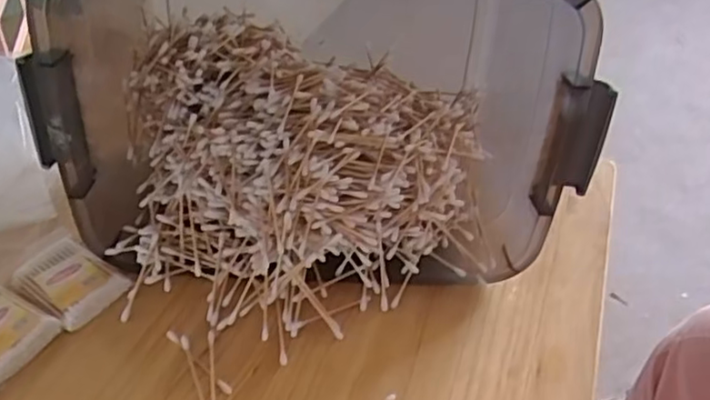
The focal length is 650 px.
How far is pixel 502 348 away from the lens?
0.50 metres

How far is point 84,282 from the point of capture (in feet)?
1.64

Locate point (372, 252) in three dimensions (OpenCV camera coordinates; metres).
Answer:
(0.013, 0.041, 0.515)

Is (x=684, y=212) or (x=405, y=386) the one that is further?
(x=684, y=212)

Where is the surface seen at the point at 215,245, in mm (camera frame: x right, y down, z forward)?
(-114, 37, 520)

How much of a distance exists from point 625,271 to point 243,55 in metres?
1.02

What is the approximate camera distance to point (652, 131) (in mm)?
1699

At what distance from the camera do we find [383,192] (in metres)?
0.49

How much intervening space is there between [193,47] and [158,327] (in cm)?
22.9

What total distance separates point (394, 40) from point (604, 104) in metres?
0.47

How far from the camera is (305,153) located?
0.50 m

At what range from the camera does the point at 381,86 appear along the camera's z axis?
0.58 meters

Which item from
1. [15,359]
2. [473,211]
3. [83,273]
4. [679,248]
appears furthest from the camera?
[679,248]

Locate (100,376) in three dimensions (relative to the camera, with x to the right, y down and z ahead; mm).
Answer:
(-181, 125, 456)

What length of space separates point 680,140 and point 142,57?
5.062 feet

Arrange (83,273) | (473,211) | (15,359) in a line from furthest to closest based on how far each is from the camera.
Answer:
(473,211), (83,273), (15,359)

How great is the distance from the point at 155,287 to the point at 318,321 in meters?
0.13

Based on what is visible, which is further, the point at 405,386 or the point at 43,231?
the point at 43,231

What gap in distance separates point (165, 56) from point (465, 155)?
265 millimetres

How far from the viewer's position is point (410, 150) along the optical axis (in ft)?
1.70

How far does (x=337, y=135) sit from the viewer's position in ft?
1.67

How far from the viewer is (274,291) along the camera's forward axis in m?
0.50

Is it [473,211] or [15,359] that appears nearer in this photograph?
[15,359]
